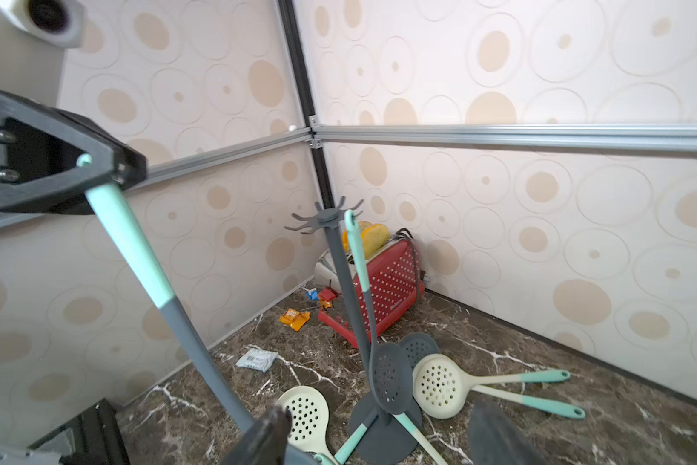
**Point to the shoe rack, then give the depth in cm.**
I don't see the shoe rack anywhere in the frame.

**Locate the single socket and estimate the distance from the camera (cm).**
I don't see any single socket in this image.

